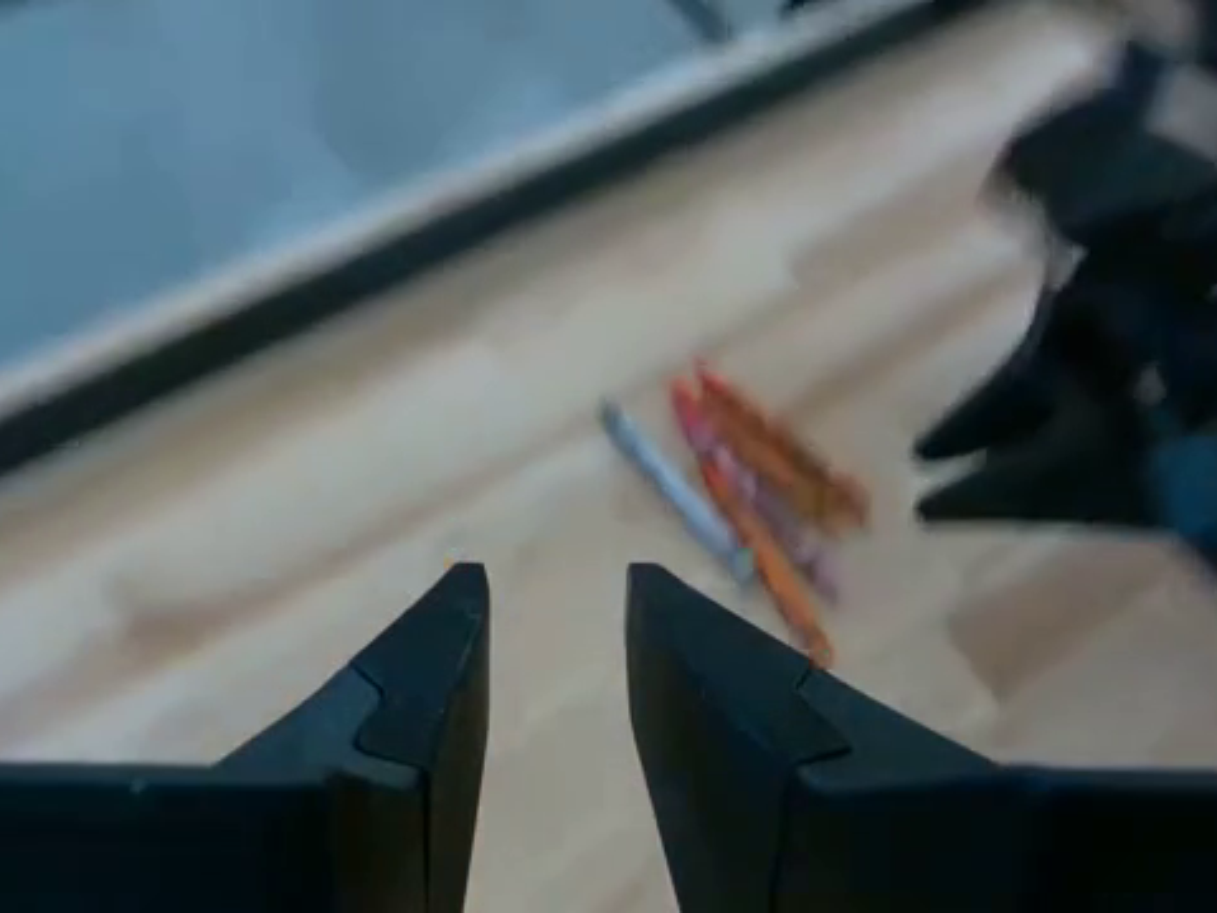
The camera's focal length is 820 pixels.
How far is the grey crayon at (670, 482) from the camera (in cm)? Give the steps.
True size ≈ 9.5 cm
Opposite edges: (602, 404), (754, 580)
Apparent size = sqrt((754 - 602)^2 + (580 - 404)^2) = 233 px
Distance = focal length * true size / apparent size = 820 * 9.5 / 233 = 33.4 cm
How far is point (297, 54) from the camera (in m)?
1.497
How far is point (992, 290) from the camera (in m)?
0.390
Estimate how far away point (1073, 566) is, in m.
0.346
